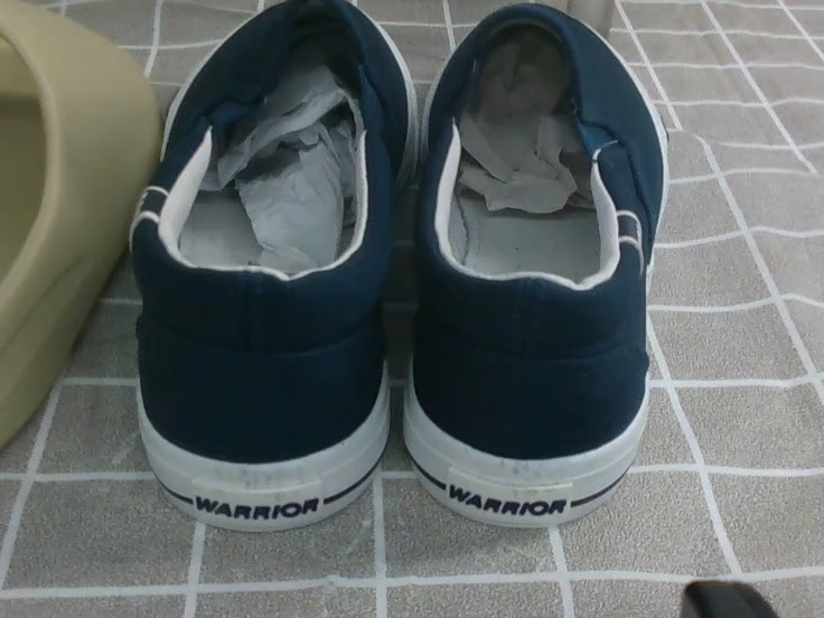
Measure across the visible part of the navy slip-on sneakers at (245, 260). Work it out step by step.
True span ≈ 6.2 cm
Endpoints: (132, 251), (386, 273)
Apparent span = √((386 − 132)² + (273 − 251)²) = 255 px
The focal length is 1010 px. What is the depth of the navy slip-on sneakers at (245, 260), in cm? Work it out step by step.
Distance = focal length × true span ÷ apparent span = 1010 × 6.2 ÷ 255 = 24.6 cm
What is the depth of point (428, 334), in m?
0.264
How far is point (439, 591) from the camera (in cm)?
26.5
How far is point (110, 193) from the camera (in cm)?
34.3
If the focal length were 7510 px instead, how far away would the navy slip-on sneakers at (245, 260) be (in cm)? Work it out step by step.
Distance = focal length × true span ÷ apparent span = 7510 × 6.2 ÷ 255 = 182.6 cm
